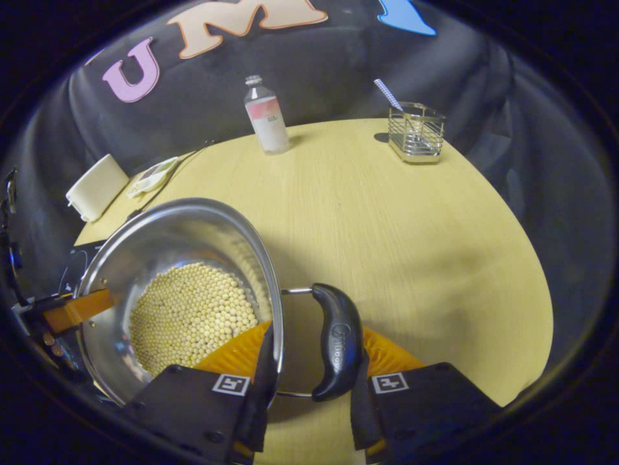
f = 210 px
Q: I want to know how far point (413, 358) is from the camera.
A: 3.1in
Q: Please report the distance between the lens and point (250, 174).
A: 14.1in
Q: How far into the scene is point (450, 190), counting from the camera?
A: 10.0in
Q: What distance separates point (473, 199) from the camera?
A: 9.3in
